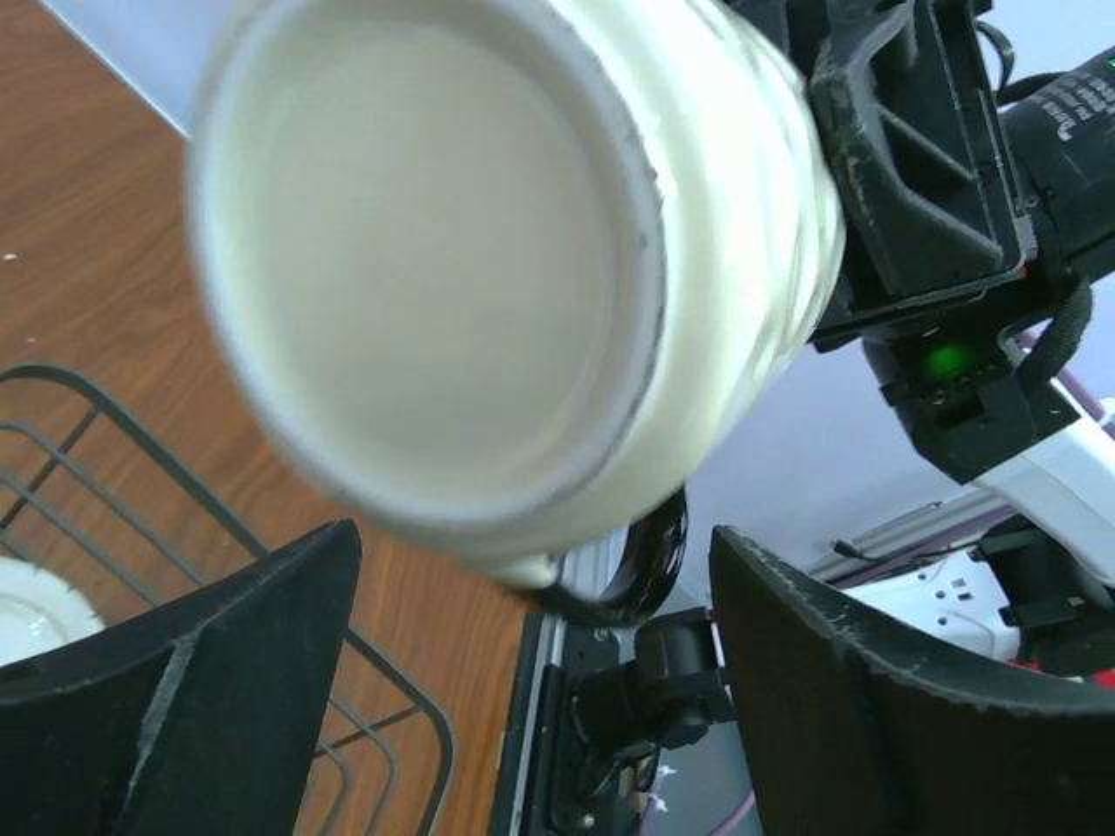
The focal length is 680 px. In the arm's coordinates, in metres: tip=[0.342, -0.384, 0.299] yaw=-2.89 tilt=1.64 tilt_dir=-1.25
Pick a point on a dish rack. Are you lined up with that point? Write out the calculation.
Dish rack: at (94, 509)
Going straight down, the gripper lands at: (28, 834)
Error right in the picture ≈ -0.047 m (as if seen from straight overhead; perspective puts the point's pixel right of the landing spot)
Error up in the picture ≈ 0.142 m
Picture right, in the arm's axes = (cos(yaw), sin(yaw)) = (cos(-2.89), sin(-2.89)) = (-0.969, -0.249)
Picture up, in the arm's axes = (-sin(yaw), cos(yaw)) = (0.249, -0.969)
Move = error right * picture right + error up * picture up = -0.047 * (-0.969, -0.249) + 0.142 * (0.249, -0.969) = (0.081, -0.126) m
Target = tip + move = (0.342, -0.384) + (0.081, -0.126) = (0.423, -0.510) m
Distance to move = sqrt(0.081^2 + (-0.126)^2) = 0.150 m
Lined up (within 0.02 m)? 0.150 >= 0.02, so no
